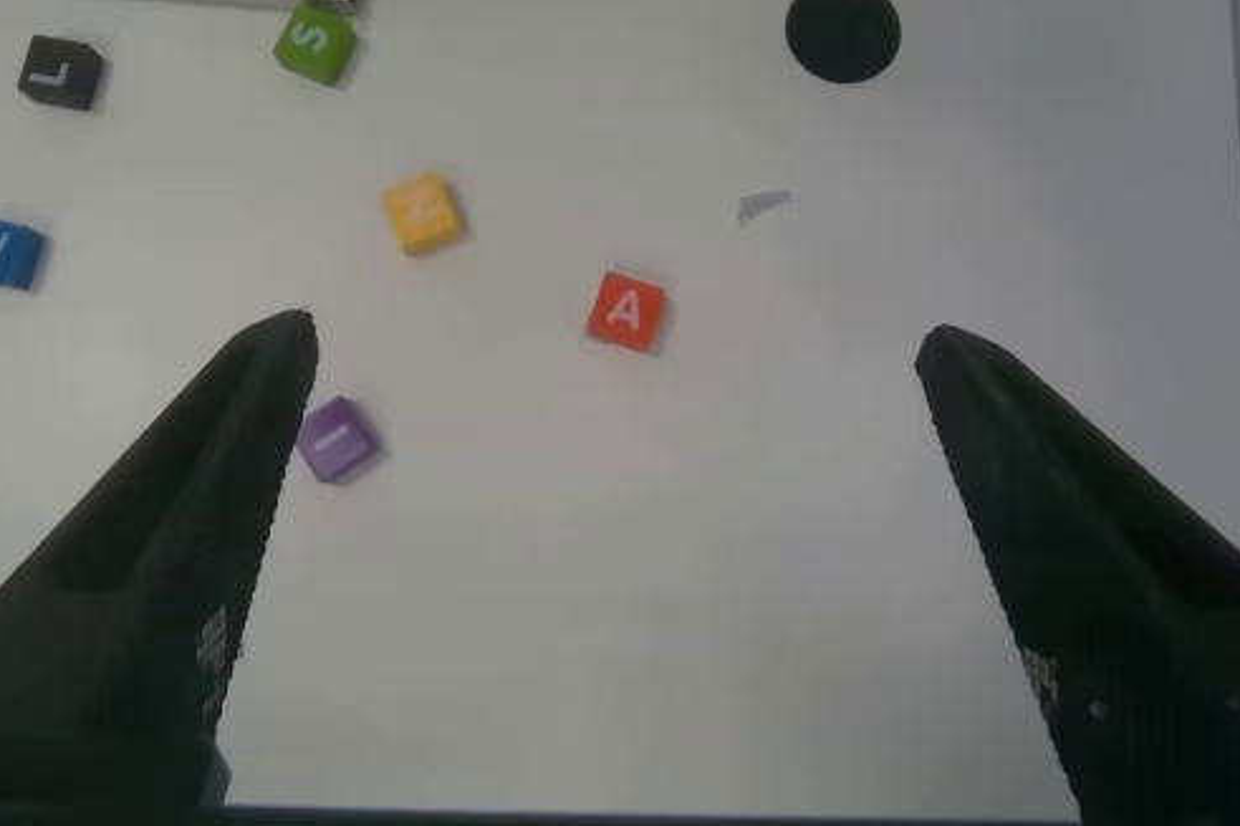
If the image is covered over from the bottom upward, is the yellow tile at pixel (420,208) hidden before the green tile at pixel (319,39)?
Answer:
Yes.
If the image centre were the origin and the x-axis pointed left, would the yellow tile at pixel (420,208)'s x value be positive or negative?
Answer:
Positive.
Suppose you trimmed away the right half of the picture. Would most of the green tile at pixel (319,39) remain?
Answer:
Yes.
